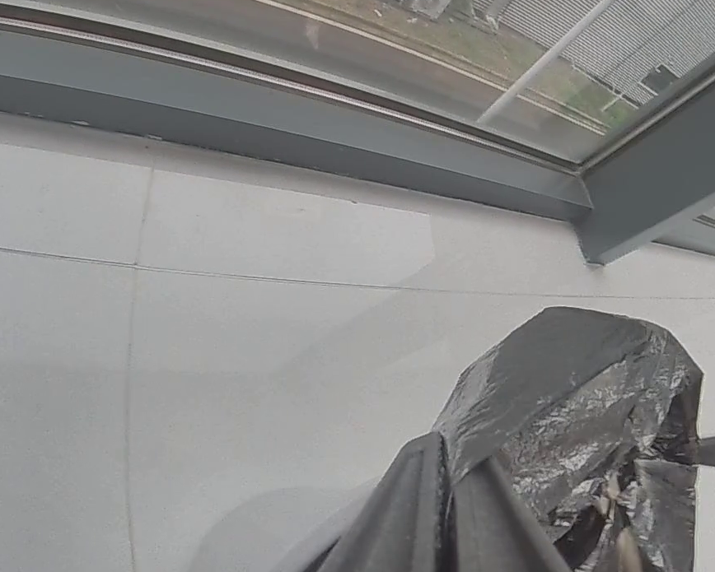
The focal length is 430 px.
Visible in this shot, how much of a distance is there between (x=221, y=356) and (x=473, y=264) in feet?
1.097

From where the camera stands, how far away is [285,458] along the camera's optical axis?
372 millimetres

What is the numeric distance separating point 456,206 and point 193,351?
0.385 metres

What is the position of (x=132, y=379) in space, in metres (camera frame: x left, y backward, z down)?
(0.187, -0.342, 0.080)

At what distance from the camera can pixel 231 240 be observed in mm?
421

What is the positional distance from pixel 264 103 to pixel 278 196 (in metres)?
0.102

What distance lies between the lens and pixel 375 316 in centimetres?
46.2

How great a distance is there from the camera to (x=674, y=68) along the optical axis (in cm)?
44.9

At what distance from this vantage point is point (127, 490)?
12.25 inches

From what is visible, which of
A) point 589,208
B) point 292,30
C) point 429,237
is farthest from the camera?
point 589,208

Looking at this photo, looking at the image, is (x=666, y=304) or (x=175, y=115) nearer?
(x=175, y=115)

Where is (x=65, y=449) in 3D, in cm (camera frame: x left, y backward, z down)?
(22.9, -30.1, 13.1)

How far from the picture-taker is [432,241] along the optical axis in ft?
1.747

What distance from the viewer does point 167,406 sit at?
0.347m

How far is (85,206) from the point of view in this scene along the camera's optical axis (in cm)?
36.7

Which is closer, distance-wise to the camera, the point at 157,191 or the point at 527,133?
the point at 157,191

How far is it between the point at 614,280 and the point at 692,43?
0.431 metres

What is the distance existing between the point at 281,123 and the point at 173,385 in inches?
10.90

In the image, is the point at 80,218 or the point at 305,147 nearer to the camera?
the point at 80,218

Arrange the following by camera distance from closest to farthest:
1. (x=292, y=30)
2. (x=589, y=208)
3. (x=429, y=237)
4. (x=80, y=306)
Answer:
(x=80, y=306) → (x=292, y=30) → (x=429, y=237) → (x=589, y=208)

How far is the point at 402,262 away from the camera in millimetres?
502

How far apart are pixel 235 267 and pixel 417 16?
32.9cm

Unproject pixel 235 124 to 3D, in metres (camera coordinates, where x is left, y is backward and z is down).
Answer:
(0.128, -0.416, -0.161)
